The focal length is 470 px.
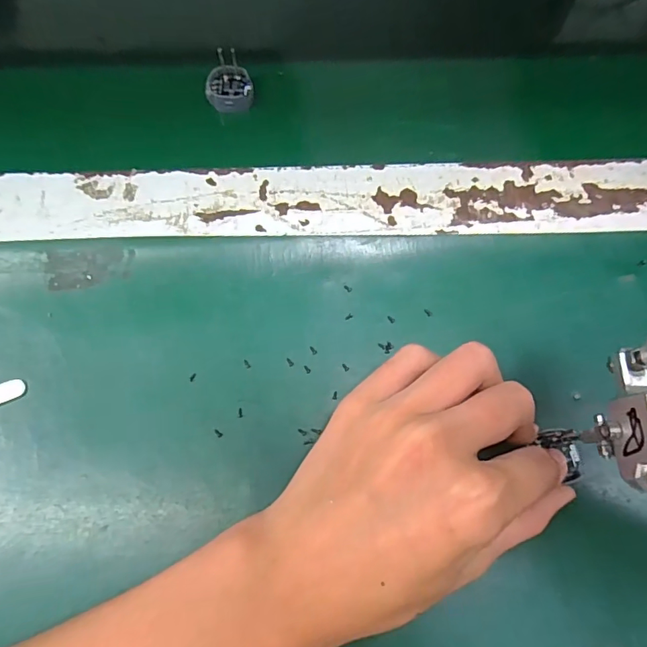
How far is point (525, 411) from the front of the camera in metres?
0.183

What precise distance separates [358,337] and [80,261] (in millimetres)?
151

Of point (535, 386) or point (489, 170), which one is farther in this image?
point (489, 170)

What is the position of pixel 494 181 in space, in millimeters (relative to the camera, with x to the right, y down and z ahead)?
(100, -83, 278)

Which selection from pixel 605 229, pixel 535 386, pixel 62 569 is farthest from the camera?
pixel 605 229

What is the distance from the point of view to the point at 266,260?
0.255 m

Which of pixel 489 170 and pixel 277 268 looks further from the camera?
pixel 489 170

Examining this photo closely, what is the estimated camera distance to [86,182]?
0.275 meters

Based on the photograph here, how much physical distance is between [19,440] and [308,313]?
5.97 inches

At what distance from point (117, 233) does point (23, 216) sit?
5.5 cm

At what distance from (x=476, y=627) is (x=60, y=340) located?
23.6 cm

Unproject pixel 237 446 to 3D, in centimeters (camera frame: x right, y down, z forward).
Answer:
(-4.1, 5.9, 22.8)

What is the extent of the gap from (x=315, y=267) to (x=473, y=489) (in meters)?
0.144

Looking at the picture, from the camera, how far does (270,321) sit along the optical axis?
0.246m

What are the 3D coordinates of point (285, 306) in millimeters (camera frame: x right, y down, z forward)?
(-20, -9, 248)

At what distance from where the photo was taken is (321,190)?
0.274 m

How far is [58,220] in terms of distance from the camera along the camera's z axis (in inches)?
10.48

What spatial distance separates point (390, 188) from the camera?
0.902ft

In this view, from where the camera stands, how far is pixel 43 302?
0.243m

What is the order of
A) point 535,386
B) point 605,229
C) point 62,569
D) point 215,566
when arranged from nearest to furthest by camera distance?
1. point 215,566
2. point 62,569
3. point 535,386
4. point 605,229

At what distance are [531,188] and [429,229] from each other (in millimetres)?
68

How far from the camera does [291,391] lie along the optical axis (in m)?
0.236

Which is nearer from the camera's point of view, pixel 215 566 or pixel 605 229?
pixel 215 566
